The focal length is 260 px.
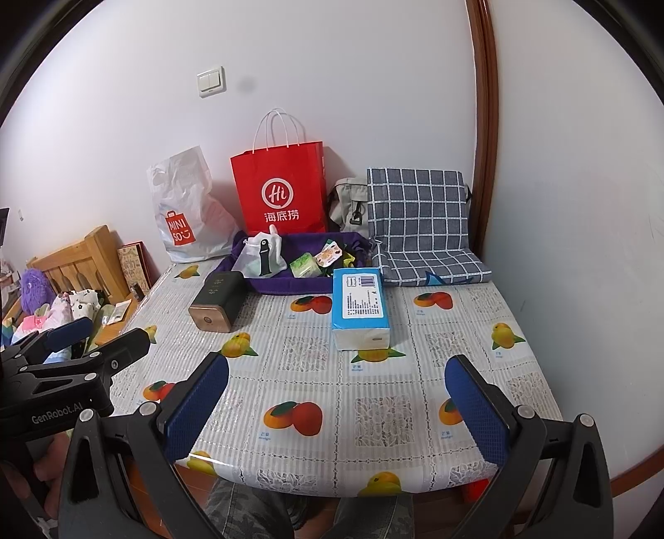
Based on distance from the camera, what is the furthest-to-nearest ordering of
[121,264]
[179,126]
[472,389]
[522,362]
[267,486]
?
[121,264] → [179,126] → [522,362] → [267,486] → [472,389]

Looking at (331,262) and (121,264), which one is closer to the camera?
(331,262)

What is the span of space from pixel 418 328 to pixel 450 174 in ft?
1.360

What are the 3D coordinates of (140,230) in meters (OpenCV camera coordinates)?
(-0.798, -0.208, 0.798)

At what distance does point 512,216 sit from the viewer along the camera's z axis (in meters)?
0.576

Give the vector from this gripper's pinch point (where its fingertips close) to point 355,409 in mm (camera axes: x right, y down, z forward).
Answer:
(23, 142, 197)

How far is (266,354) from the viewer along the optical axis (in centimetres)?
41.4

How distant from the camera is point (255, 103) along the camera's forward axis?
57.4 centimetres

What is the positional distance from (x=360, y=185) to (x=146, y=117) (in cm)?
77.2

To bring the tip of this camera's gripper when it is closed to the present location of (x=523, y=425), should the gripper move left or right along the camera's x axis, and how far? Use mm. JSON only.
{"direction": "right", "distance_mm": 58}

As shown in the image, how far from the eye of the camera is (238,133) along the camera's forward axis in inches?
24.57

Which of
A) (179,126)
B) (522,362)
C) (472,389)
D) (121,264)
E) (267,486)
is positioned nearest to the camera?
(472,389)

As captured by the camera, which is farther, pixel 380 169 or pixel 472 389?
pixel 380 169

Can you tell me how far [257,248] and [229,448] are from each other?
45.2 cm

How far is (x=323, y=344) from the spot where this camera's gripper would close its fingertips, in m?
0.310

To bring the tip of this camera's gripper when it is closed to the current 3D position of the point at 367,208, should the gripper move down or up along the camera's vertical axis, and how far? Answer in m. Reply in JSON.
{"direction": "up", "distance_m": 0.214}

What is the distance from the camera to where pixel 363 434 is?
0.295 m

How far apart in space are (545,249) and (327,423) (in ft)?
1.916

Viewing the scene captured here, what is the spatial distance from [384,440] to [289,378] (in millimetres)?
170

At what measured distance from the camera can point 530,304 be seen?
52.1 cm

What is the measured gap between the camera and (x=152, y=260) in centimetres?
88.2

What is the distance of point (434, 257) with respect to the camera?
600mm

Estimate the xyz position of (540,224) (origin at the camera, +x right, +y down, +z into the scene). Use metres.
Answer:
(0.484, -0.138, 0.459)

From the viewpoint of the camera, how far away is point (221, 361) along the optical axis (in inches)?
4.01

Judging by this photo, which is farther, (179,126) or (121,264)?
(121,264)

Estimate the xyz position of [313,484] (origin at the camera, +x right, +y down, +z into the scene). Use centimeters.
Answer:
(-3.0, 25.1, 24.3)

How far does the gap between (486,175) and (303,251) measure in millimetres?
604
